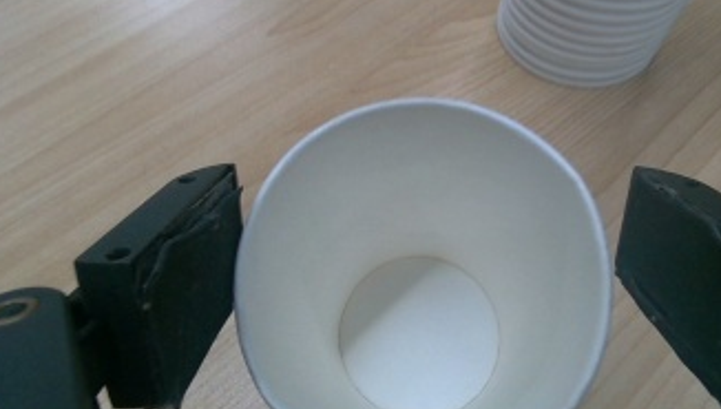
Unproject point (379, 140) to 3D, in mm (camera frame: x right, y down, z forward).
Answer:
(4, -14, 108)

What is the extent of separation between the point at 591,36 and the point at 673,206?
4.58 inches

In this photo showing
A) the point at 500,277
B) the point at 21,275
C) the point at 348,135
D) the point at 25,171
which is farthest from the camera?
the point at 25,171

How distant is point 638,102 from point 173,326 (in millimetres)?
194

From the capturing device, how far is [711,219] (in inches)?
2.84

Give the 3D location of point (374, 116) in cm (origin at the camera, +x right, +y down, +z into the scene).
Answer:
(0.3, -1.9, 10.1)

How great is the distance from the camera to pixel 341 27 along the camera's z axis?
0.746ft

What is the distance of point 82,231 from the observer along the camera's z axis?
195 mm

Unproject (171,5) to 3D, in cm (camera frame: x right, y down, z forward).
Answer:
(-9.4, -9.9, 24.7)

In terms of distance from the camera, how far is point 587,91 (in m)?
0.20

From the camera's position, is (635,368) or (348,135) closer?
(348,135)

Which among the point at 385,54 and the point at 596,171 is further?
the point at 385,54

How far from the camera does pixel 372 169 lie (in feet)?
0.39

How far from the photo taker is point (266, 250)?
3.98 inches

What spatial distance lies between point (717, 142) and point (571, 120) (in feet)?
0.19

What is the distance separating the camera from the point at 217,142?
0.675ft

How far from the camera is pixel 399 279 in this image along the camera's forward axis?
0.17m

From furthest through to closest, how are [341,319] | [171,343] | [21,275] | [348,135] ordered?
[21,275], [341,319], [348,135], [171,343]

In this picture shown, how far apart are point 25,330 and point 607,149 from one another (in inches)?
7.38

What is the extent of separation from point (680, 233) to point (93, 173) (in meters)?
0.21

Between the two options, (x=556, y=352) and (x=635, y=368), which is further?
(x=635, y=368)

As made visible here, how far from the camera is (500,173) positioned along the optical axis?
10.4cm

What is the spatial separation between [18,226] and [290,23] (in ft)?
0.47
